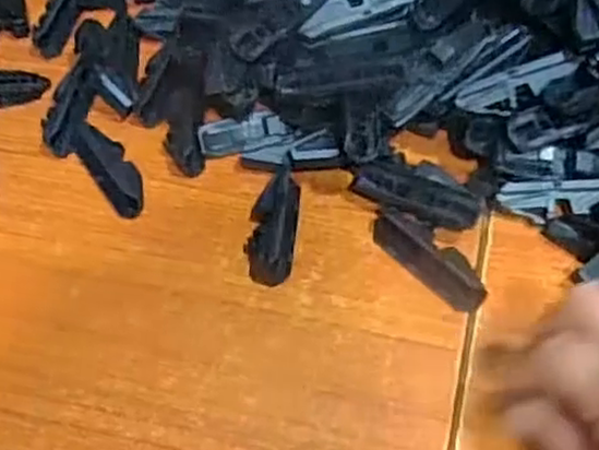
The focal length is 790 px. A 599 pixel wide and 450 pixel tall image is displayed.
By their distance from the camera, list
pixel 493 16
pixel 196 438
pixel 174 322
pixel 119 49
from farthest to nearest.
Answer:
1. pixel 119 49
2. pixel 493 16
3. pixel 174 322
4. pixel 196 438

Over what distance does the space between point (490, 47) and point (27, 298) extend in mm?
299

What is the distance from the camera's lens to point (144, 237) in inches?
18.14

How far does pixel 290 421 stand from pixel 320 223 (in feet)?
0.397

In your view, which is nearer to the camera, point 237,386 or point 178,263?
point 237,386

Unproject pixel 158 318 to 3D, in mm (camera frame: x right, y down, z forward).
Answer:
(-76, 50, 428)

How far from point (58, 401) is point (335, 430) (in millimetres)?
140

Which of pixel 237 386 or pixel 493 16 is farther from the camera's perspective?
pixel 493 16

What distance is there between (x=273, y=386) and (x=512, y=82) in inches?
8.27

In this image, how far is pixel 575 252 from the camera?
1.462 ft

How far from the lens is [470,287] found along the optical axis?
0.421m

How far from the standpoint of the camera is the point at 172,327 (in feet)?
1.390

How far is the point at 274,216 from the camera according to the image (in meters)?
0.446

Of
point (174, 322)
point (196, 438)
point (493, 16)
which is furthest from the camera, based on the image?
point (493, 16)

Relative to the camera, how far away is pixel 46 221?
0.468 meters

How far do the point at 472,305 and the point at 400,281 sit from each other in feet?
0.132

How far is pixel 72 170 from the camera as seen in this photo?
0.490m

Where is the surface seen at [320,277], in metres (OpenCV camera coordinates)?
(0.011, 0.029, 0.438)

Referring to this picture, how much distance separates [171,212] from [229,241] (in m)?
0.042

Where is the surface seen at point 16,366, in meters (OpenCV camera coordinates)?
(-0.147, 0.074, 0.410)

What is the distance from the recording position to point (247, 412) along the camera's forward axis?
0.392 metres

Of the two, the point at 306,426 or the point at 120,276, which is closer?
the point at 306,426

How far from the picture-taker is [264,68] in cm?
47.5
